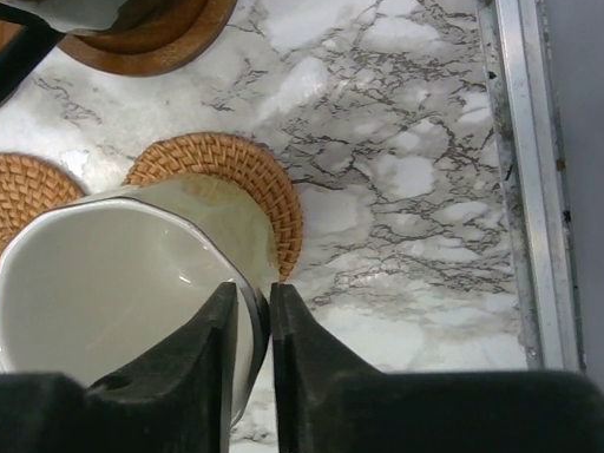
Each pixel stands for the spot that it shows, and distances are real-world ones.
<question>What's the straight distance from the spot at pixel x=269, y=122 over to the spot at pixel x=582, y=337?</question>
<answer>24.2 cm.</answer>
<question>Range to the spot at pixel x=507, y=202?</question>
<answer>24.2 cm.</answer>
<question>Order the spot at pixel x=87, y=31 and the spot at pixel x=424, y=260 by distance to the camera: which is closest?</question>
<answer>The spot at pixel x=87, y=31.</answer>
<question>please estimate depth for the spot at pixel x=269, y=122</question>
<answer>23.4 cm.</answer>
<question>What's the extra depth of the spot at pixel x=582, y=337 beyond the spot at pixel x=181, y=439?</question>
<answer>24.3 cm.</answer>
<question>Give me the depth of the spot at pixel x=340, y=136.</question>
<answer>23.4 cm.</answer>
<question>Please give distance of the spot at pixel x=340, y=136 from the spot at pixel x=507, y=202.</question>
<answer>9.2 cm.</answer>
